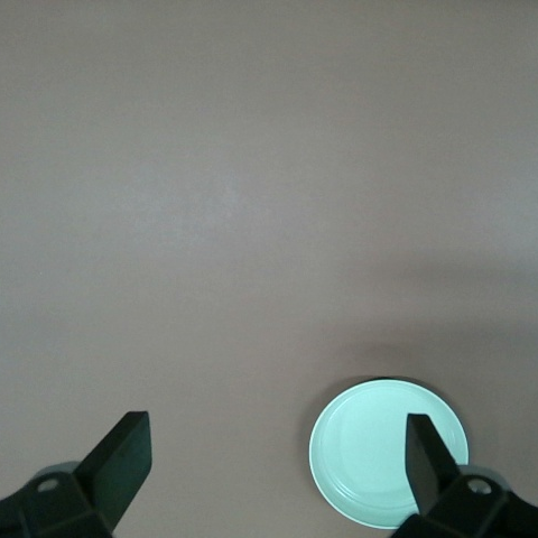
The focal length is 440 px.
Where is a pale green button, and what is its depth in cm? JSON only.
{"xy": [358, 445], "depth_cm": 54.7}
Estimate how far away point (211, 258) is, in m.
0.539
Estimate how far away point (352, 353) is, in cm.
54.5
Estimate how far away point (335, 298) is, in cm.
53.8
